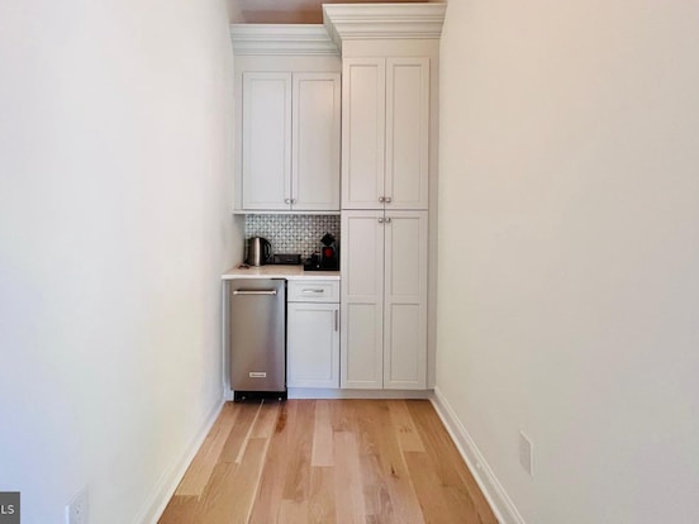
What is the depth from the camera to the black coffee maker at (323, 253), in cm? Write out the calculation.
Edges: (327, 232), (327, 271)
Actual span across the line of sight ≈ 31.3 cm
Span in pixels = 271 - 232 = 39 px
Focal length ≈ 400 px
Depth = focal length × actual span / span in pixels = 400 × 31.3 / 39 = 321.0 cm
